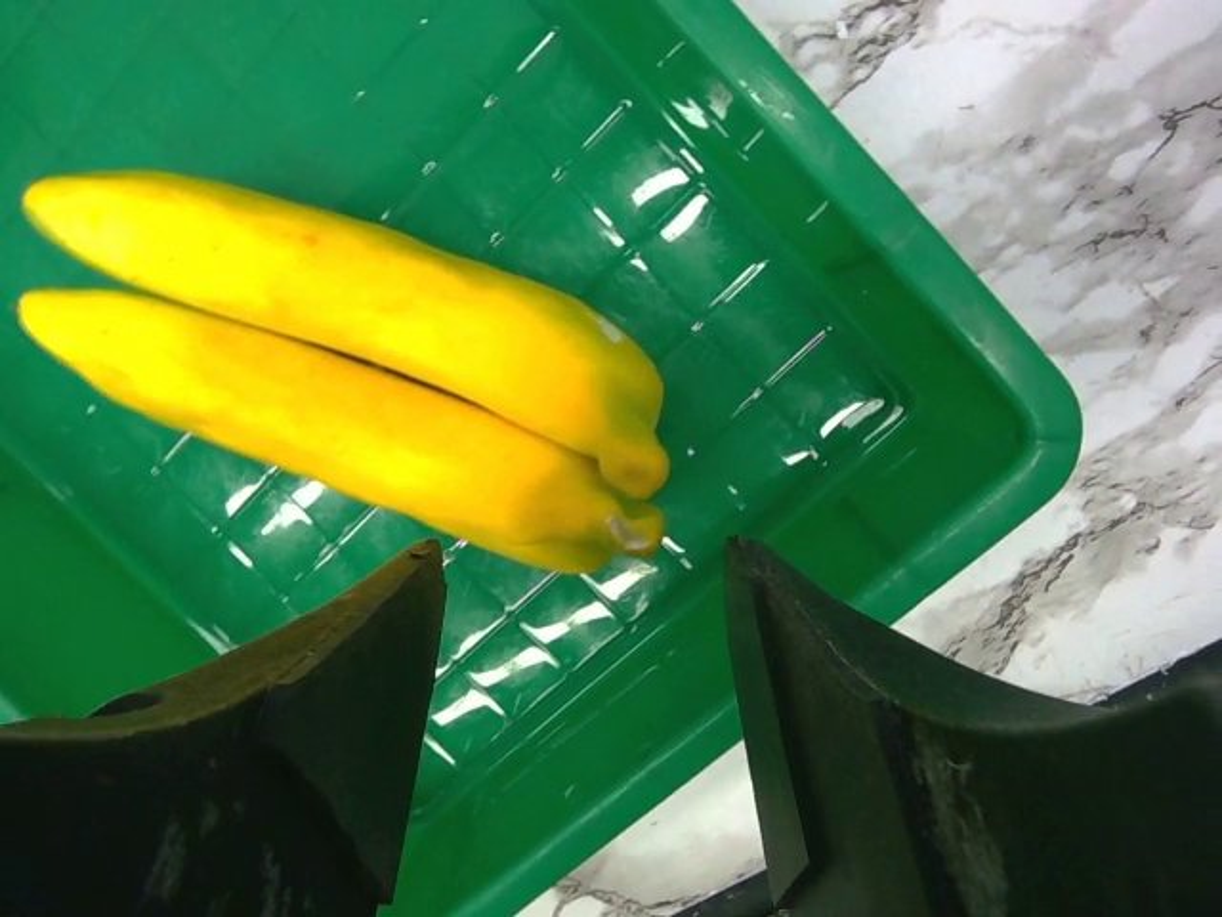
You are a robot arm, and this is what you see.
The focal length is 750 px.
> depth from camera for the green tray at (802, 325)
20.9 centimeters
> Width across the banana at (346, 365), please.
3.3 centimeters
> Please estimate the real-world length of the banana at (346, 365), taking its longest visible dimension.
16.3 centimeters
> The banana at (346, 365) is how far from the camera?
19.2 centimeters
